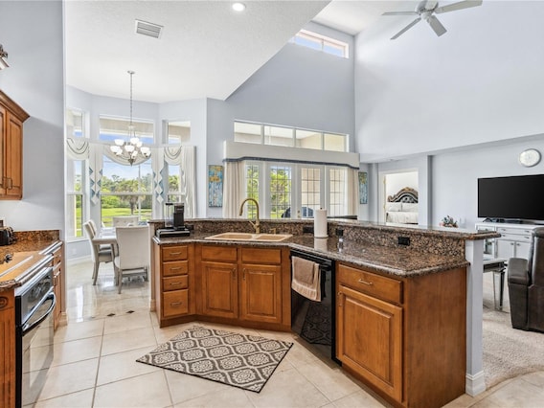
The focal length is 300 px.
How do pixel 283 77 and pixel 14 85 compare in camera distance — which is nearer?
pixel 14 85

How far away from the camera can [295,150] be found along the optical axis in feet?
24.0

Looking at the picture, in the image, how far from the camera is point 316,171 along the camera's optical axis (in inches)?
304

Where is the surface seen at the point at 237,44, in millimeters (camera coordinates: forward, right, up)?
(4327, -502, 2304)

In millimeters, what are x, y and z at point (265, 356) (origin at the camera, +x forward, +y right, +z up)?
(2491, -50, -1272)

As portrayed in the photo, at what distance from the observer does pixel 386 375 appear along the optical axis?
5.99ft

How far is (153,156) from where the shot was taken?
6.95 meters

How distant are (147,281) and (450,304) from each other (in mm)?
4496

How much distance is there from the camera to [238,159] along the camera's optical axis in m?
6.62

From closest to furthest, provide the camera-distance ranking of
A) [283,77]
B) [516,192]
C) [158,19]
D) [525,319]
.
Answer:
[525,319] → [158,19] → [516,192] → [283,77]

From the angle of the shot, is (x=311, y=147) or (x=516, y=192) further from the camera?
(x=311, y=147)

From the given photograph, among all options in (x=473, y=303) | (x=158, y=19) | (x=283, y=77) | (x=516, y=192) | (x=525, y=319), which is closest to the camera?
(x=473, y=303)

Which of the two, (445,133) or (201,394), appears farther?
(445,133)

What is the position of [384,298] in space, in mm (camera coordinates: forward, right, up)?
(1827, 692, -579)

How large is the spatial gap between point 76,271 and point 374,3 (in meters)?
8.70

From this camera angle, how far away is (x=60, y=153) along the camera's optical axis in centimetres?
328

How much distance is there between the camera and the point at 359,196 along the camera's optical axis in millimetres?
8374

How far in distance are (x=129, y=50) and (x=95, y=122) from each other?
9.29ft

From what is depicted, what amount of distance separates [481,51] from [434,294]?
6019 mm

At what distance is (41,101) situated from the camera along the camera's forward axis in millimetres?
3179

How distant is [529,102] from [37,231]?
7346mm

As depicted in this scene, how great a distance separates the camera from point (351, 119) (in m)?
8.36

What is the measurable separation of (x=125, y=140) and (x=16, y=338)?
6.00 metres
